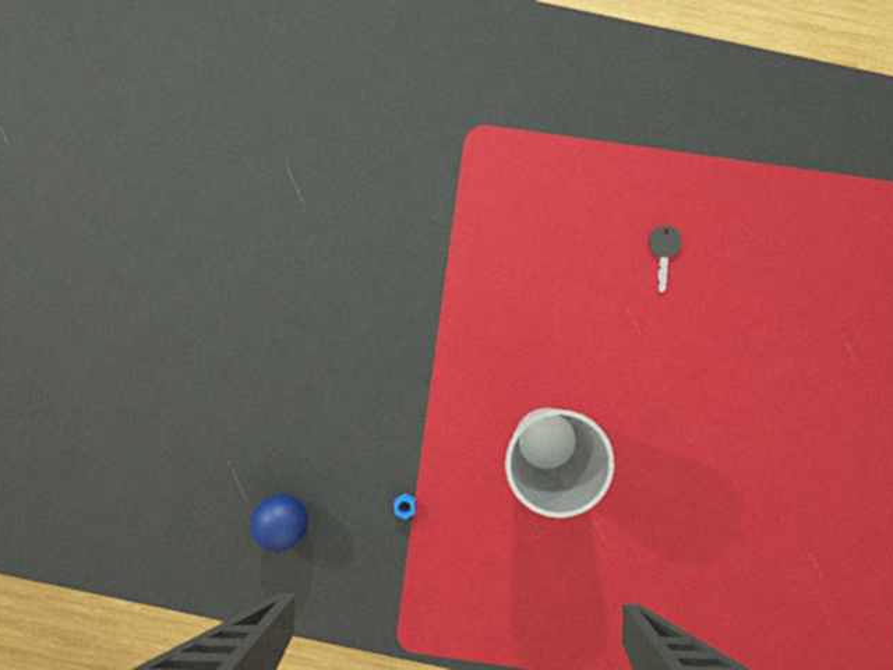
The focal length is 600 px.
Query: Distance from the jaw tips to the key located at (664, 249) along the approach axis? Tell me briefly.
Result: 13.7 inches along the approach axis.
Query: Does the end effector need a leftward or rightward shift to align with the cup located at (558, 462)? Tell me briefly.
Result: From what I can see, right.
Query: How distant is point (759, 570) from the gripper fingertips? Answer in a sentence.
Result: The fingertips are 17.7 inches from point (759, 570).
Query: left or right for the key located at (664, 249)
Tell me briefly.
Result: Should be right.
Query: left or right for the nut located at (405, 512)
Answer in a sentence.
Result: It's left for the nut located at (405, 512).
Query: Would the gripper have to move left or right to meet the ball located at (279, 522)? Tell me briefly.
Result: left
